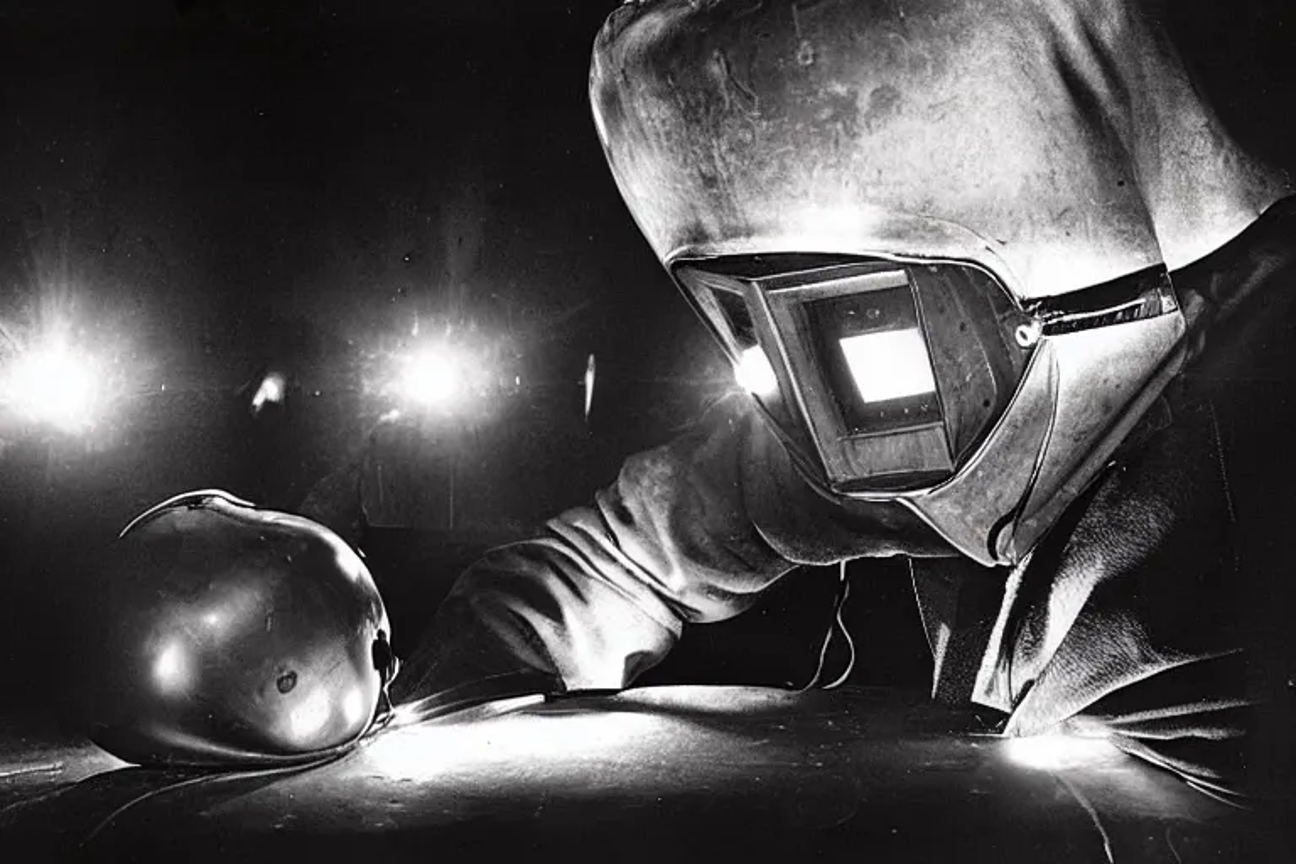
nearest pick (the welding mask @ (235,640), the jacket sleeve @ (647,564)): welding mask
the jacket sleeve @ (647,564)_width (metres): 0.157
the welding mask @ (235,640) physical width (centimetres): 21.1
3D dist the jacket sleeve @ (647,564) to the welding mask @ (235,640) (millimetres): 426
